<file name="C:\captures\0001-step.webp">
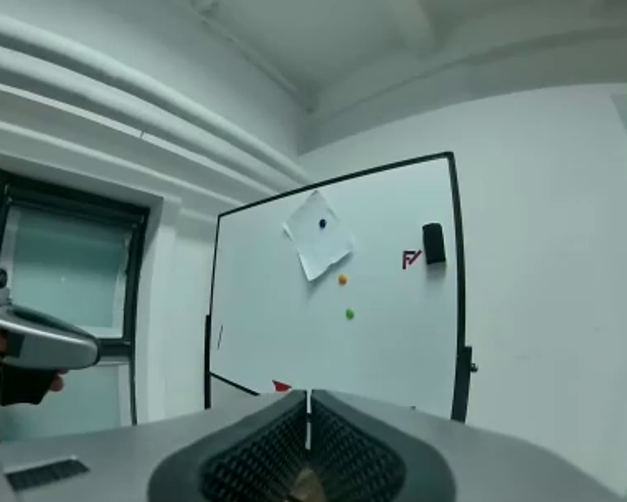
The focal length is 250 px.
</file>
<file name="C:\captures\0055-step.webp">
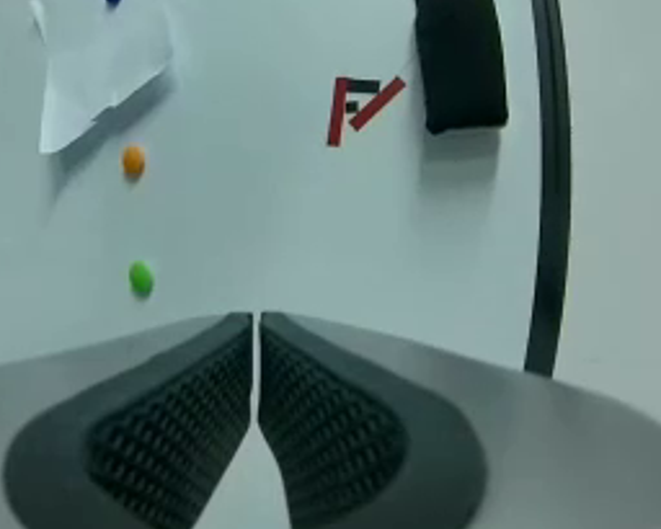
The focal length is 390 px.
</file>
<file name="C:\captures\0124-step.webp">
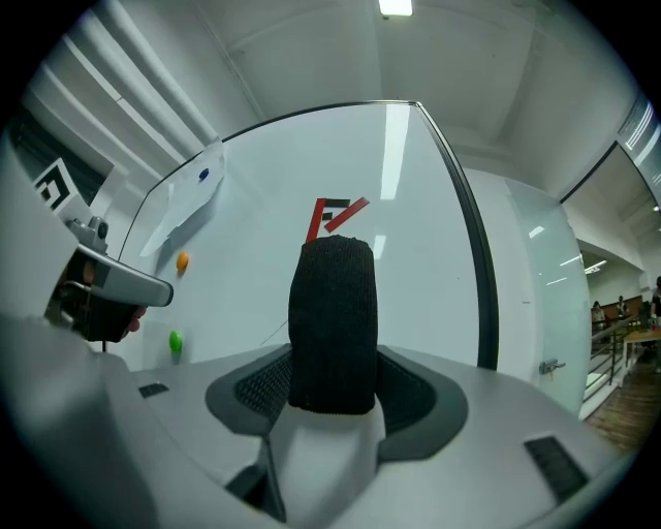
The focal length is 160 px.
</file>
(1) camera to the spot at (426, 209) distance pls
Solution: ~0.14 m
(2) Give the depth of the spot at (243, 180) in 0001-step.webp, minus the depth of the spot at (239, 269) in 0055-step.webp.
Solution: 1.29 m
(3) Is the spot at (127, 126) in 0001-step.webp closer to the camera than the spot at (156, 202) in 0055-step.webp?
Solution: No
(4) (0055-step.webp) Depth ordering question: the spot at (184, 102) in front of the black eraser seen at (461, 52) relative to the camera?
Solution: No
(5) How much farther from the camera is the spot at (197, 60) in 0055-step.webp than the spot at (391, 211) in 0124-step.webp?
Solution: 0.18 m
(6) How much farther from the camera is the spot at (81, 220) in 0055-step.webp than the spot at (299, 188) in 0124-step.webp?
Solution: 0.22 m
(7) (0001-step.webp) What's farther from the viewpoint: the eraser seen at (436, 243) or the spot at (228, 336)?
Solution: The spot at (228, 336)
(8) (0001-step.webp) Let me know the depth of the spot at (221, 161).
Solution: ~1.33 m
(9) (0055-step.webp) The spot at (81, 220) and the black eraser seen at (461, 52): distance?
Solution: ~0.42 m
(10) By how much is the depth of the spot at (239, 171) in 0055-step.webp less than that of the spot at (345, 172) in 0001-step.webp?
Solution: 1.53 m
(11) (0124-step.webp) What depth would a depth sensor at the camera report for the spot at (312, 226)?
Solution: ~0.15 m
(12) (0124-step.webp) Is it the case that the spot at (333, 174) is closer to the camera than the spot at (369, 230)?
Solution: No
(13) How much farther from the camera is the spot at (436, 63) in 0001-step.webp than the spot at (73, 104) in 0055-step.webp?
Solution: 1.30 m
